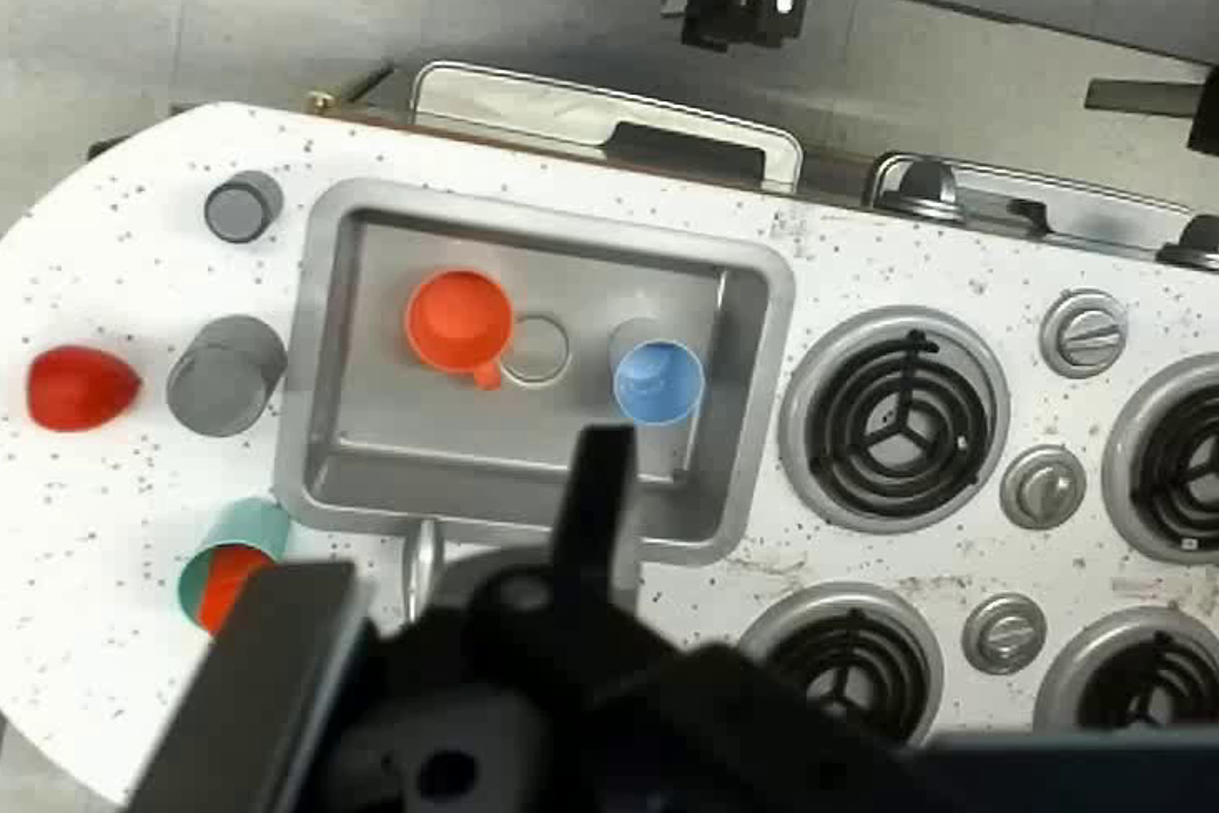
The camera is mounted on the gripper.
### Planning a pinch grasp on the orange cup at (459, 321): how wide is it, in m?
0.056

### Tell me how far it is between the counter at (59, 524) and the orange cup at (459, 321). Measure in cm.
22.0

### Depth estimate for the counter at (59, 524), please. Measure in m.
0.612

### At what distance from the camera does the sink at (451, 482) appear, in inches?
26.6

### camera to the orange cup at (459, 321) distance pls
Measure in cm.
64.3

